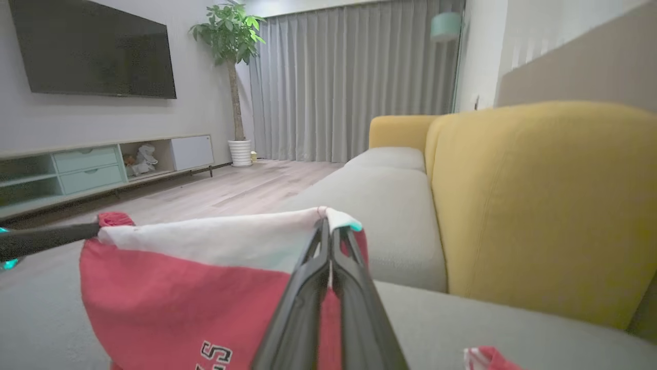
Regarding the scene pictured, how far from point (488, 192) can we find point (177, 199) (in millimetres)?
2343

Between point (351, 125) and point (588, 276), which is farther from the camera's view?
point (351, 125)

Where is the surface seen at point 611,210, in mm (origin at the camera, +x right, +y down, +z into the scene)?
(437, 8, 372)

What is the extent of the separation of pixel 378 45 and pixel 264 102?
6.144 ft

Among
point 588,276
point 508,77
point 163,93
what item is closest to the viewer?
point 588,276

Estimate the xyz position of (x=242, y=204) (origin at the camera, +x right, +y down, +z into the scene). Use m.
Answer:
(-0.691, -0.012, 2.027)

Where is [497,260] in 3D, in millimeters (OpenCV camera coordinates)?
(310, 101, 461)

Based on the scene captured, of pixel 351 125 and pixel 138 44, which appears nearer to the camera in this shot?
pixel 138 44

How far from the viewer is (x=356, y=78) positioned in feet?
11.637

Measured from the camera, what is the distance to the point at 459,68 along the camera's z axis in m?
2.922

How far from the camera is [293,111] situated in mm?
3931

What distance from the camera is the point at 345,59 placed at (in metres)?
3.497

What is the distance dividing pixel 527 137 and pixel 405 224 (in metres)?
0.374

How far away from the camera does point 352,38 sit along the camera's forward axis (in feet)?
11.164

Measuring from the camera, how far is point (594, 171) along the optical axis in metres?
0.368

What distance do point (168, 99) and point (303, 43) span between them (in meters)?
2.012

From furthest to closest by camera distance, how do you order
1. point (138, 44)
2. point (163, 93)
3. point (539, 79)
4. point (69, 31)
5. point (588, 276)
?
point (163, 93)
point (138, 44)
point (69, 31)
point (539, 79)
point (588, 276)

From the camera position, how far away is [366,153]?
226.8cm

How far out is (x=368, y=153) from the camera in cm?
223.9

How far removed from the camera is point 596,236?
387 millimetres

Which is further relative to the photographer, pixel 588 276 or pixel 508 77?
pixel 508 77

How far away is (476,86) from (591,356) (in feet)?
7.393

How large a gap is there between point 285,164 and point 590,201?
365.9 cm
